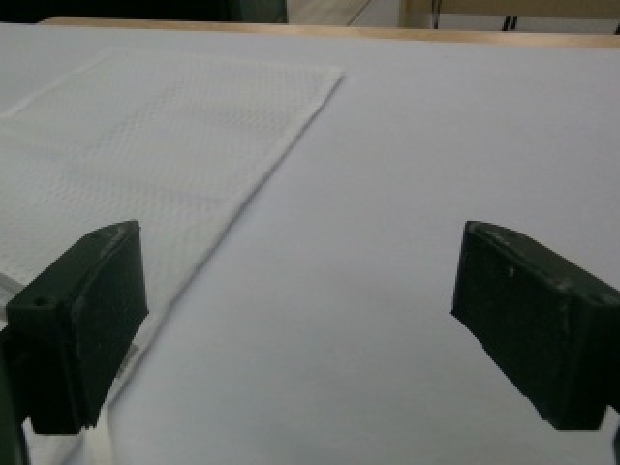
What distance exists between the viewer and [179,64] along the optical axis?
42.0cm

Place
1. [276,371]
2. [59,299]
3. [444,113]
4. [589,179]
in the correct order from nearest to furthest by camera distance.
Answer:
[59,299], [276,371], [589,179], [444,113]

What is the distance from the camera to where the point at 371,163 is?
0.27m

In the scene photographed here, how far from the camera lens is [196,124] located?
1.076ft

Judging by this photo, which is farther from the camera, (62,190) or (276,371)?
(62,190)

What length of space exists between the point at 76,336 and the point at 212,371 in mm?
122

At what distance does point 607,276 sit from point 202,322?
0.610 feet

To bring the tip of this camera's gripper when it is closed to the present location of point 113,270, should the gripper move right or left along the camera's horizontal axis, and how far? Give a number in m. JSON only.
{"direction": "left", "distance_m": 0.038}

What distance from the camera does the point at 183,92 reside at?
375mm

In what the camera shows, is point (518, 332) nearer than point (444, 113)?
Yes

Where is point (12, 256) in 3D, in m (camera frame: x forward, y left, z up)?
(0.235, 0.176, -0.014)

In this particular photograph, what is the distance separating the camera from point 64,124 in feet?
1.17

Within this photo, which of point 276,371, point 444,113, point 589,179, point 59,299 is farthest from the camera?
point 444,113

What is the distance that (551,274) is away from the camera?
0.251 ft

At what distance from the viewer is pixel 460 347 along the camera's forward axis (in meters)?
0.18

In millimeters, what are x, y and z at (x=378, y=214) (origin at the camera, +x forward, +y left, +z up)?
(240, -38, 10)

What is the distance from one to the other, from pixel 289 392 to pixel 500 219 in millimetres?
143

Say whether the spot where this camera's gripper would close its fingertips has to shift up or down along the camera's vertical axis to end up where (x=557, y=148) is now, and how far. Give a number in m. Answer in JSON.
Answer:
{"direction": "up", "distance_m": 0.058}

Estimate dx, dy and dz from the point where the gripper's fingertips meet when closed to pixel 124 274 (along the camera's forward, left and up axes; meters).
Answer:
(-0.028, 0.038, -0.002)

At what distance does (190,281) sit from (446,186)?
15.4 centimetres

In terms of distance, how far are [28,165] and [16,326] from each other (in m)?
0.31

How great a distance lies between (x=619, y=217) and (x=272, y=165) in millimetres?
193

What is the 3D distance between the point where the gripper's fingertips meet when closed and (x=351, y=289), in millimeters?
96

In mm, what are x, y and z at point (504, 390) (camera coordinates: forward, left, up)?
(165, -73, -60)

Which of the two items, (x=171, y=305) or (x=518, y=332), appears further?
(x=171, y=305)

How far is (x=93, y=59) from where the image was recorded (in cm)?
46.6

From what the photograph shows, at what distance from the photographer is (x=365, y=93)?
0.34 m
